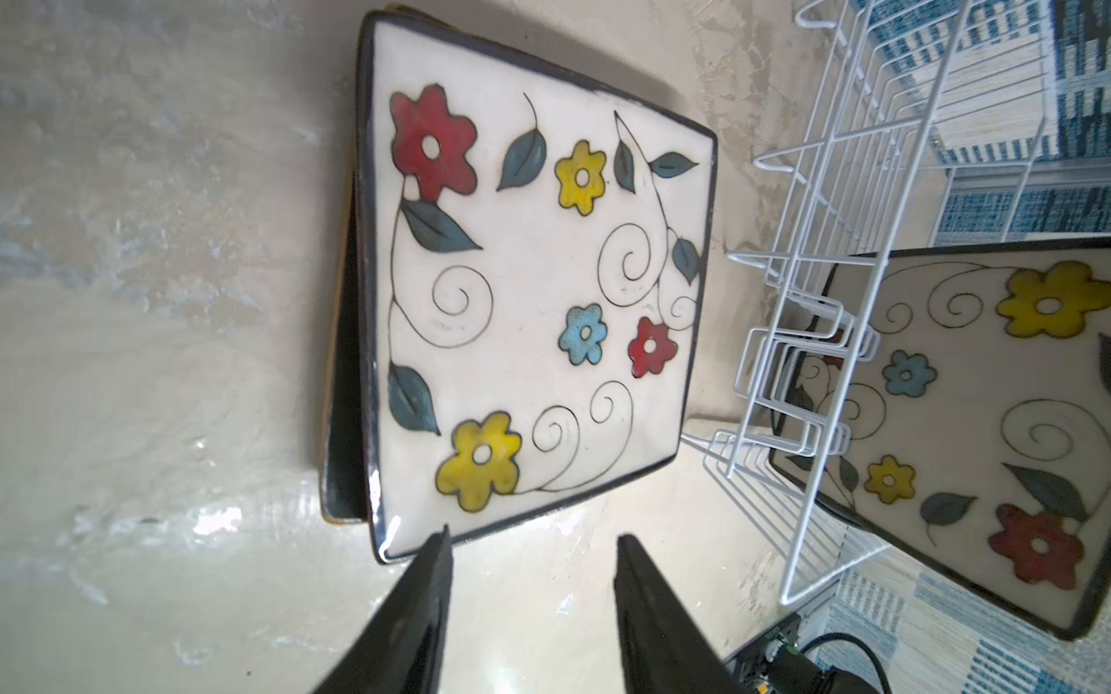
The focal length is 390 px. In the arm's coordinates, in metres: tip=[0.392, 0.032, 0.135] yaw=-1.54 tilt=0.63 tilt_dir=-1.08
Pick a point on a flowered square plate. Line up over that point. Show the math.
Flowered square plate: pixel (529, 312)
Where the gripper would land: (413, 422)
Gap right in the picture ≈ 0.061 m
Gap up in the picture ≈ 0.040 m
Picture right, in the arm's axes = (cos(yaw), sin(yaw)) = (cos(-1.54), sin(-1.54)) = (0.031, -1.000)
Picture up, in the arm's axes = (-sin(yaw), cos(yaw)) = (1.000, 0.031)
Move = gap right * picture right + gap up * picture up = 0.061 * (0.031, -1.000) + 0.040 * (1.000, 0.031) = (0.042, -0.060) m
Goal = tip + move = (0.392, 0.032) + (0.042, -0.060) = (0.434, -0.028) m
Length of the move = sqrt(0.042^2 + (-0.060)^2) = 0.073 m
Lined up to begin with (within 0.02 m)? 0.073 >= 0.02, so no
